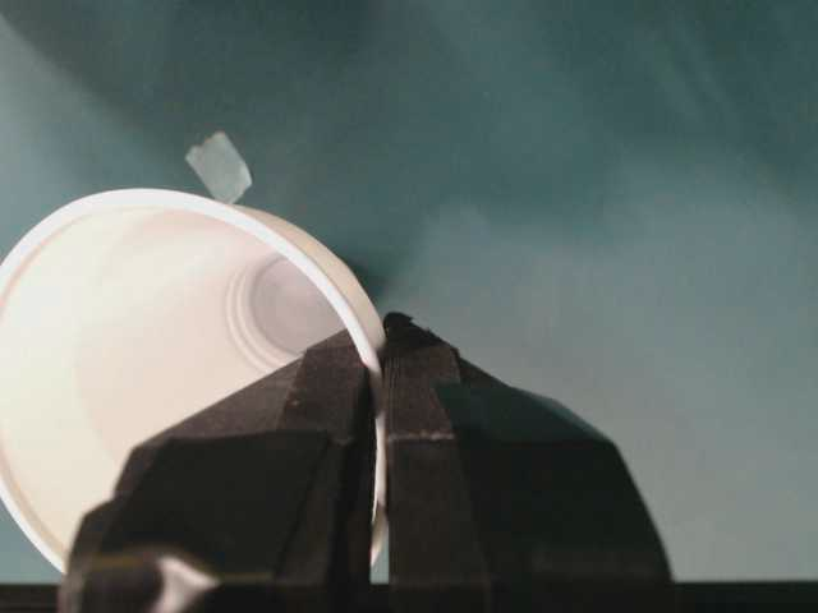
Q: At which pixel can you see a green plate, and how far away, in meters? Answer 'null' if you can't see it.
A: null
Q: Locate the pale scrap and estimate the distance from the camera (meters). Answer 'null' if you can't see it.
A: (220,166), 0.196 m
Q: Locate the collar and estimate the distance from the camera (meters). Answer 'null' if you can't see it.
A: null
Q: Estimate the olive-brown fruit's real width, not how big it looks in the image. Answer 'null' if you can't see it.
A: null
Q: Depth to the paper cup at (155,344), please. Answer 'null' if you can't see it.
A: That's 0.157 m.
